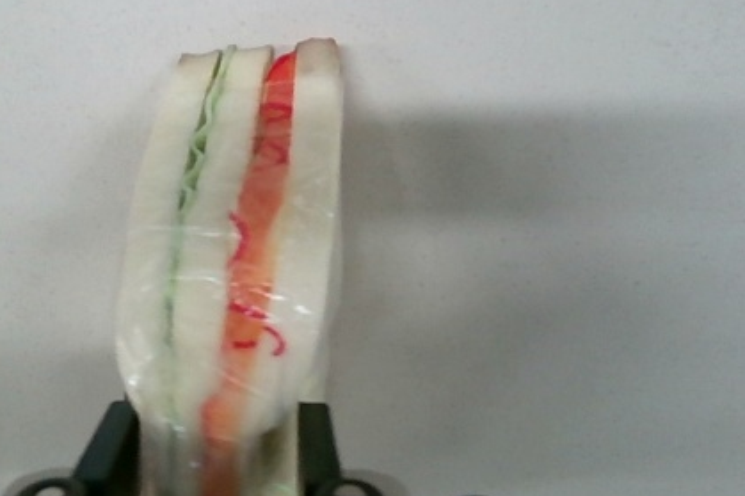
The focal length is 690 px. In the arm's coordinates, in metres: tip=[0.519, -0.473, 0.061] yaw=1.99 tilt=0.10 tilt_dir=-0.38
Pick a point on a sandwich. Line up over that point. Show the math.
Sandwich: pixel (235, 315)
Where the gripper would land: (222, 436)
Offset right in the image ≈ 0.006 m
Offset up in the image ≈ 0.035 m
Image right, in the arm's axes = (cos(yaw), sin(yaw)) = (cos(1.99), sin(1.99)) = (-0.407, 0.913)
Image up, in the arm's axes = (-sin(yaw), cos(yaw)) = (-0.913, -0.407)
Move = offset right · image right + offset up · image up = 0.006 · (-0.407, 0.913) + 0.035 · (-0.913, -0.407) = (-0.034, -0.009) m
New position = tip + move = (0.519, -0.473) + (-0.034, -0.009) = (0.485, -0.482) m
Length of the move = √((-0.034)² + (-0.009)²) = 0.035 m
Already lined up (within 0.02 m)? 0.035 ≥ 0.02, so no
